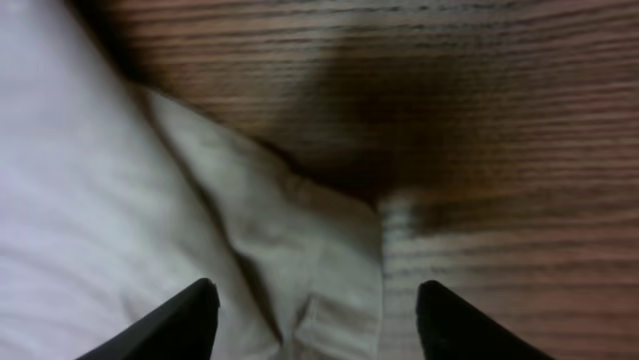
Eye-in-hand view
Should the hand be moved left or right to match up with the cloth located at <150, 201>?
Left

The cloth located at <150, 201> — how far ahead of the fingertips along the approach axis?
3.0 cm

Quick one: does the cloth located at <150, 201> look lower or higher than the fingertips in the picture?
Higher

